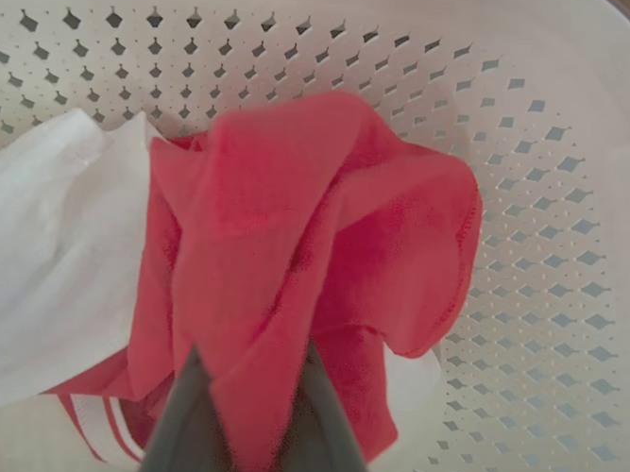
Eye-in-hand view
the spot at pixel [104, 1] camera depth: 11.7 cm
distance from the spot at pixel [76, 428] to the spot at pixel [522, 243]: 20.3 cm
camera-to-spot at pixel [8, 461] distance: 18.3 cm
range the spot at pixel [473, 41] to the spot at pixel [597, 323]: 10.8 cm
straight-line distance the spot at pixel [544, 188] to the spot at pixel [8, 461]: 24.1 cm
